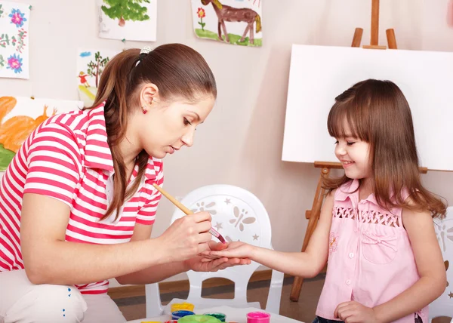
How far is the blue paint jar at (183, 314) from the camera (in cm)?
115.5
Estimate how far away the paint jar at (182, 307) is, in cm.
123.9
